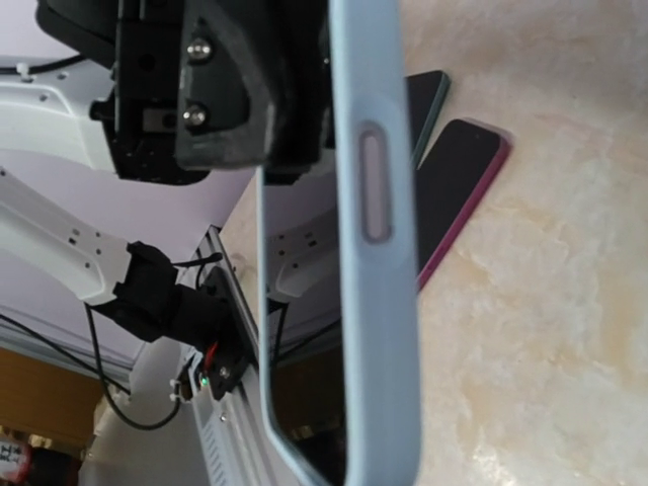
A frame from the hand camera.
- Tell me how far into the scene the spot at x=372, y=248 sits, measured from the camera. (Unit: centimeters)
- 7.4 cm.
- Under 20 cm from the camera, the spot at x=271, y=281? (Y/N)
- Y.
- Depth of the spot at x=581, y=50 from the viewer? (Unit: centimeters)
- 31.8 cm.
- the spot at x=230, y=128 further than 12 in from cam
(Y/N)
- N.
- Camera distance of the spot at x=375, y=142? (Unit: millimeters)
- 77 mm.
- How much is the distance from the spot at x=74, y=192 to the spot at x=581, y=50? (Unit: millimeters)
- 648 mm.
